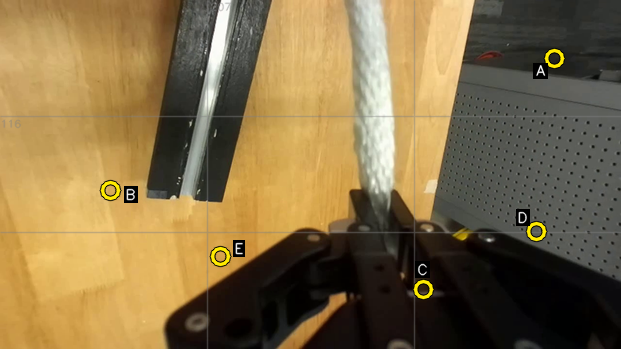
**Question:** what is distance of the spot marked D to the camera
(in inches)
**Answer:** 38.5 inches

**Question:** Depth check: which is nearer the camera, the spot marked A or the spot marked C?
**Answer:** the spot marked C

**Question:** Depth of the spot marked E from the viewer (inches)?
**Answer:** 17.2 inches

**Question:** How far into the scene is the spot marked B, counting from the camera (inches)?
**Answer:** 13.8 inches

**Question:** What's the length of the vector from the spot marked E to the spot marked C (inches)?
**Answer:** 14.2 inches

